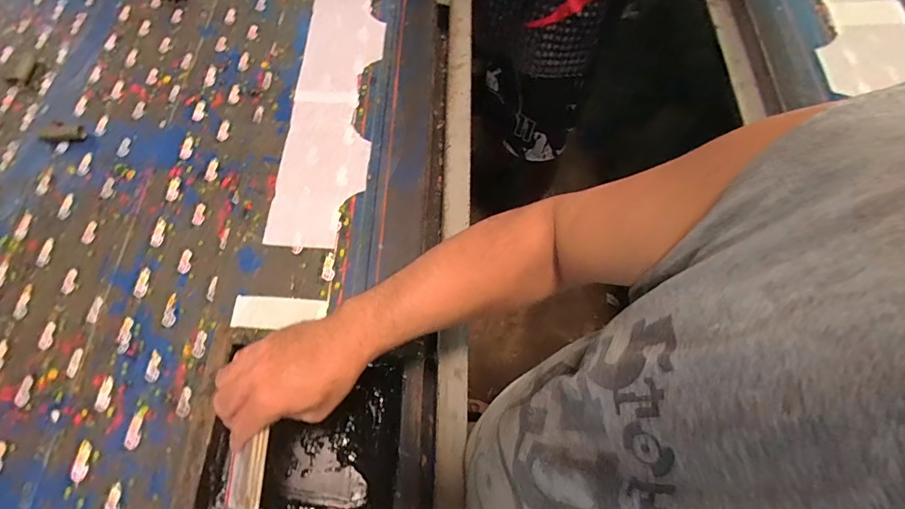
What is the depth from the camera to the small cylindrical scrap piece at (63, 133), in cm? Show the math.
Opposite edges: (39, 133), (87, 133)
Real span across the view ≈ 7.6 cm
Apparent span = 87 - 39 = 48 px
Focal length ≈ 450 px
Distance from the camera = focal length · real span / apparent span = 450 · 7.6 / 48 = 71.2 cm
